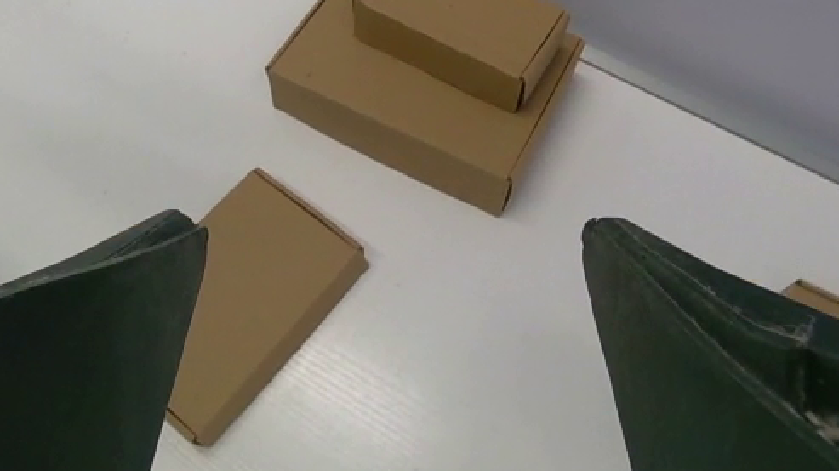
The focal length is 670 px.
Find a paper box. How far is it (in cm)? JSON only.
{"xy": [467, 147], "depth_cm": 60.3}
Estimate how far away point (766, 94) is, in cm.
68.2
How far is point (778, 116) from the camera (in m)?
0.694
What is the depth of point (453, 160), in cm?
60.5
